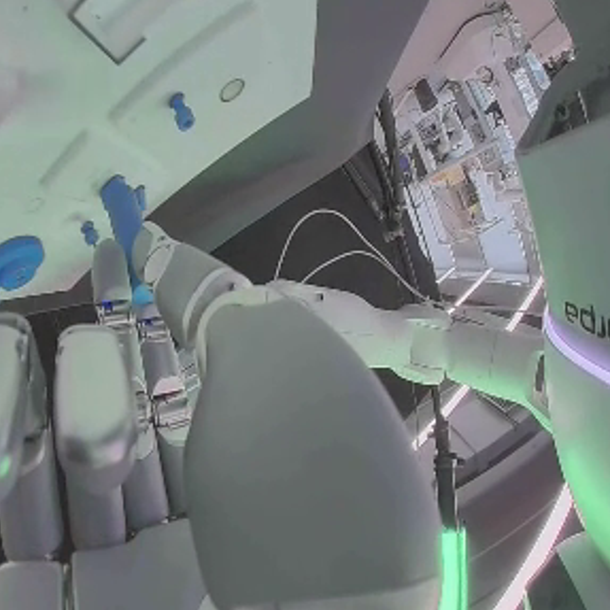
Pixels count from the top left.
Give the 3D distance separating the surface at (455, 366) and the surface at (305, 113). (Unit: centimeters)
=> 39.9
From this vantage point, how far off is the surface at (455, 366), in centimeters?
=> 48.0
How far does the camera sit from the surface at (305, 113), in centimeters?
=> 34.9
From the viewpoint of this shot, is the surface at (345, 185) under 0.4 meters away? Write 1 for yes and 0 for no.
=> 0
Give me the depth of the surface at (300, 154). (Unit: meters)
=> 0.481
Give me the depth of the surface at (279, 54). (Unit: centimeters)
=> 21.4
